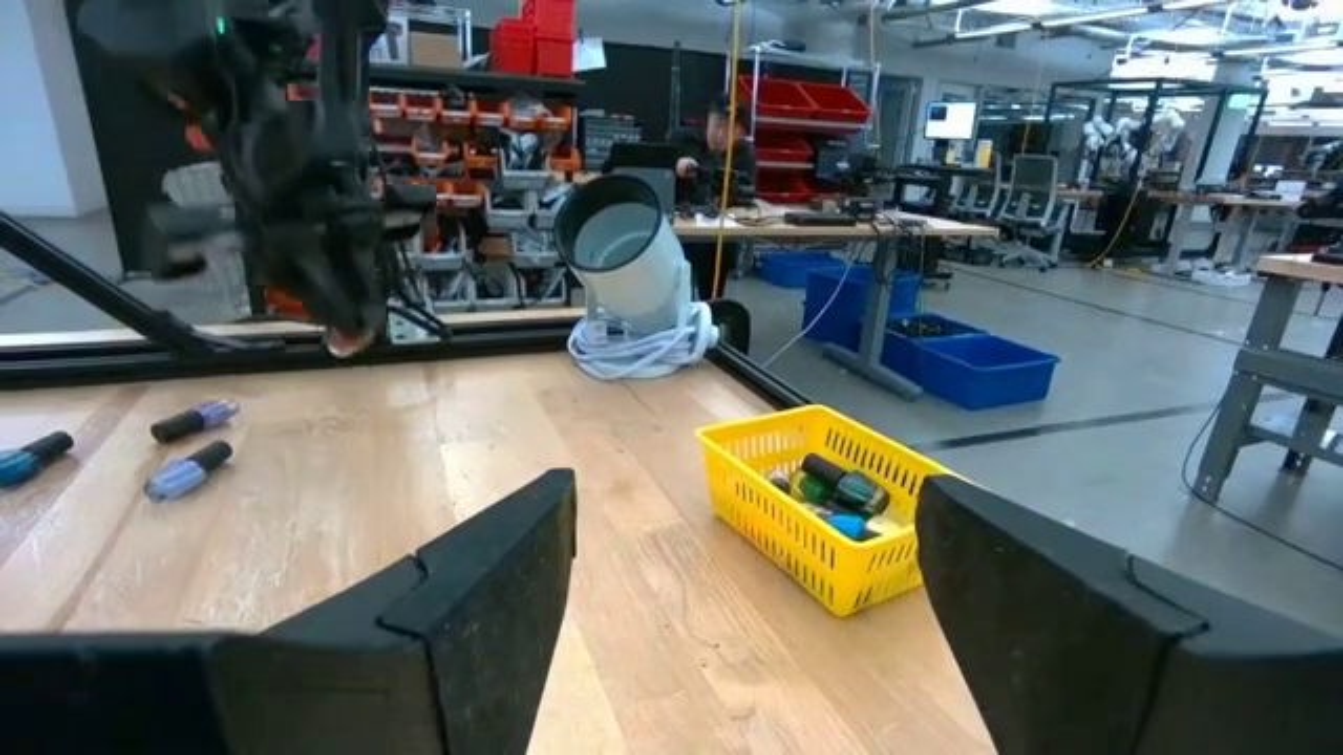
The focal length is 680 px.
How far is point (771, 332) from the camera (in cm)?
349.9
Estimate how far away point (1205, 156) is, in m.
4.91
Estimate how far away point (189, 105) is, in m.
0.40
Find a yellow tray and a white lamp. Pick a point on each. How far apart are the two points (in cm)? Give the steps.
Yellow tray: at (850, 573), depth ≈ 34.3 cm
White lamp: at (645, 334), depth ≈ 70.1 cm
Difference across the image ≈ 18.8 cm
Depth difference = 70.1 − 34.3 = 35.8 cm
Total distance = √(difference across the image² + depth difference²) = √(18.8² + 35.8²) = 40.4 cm
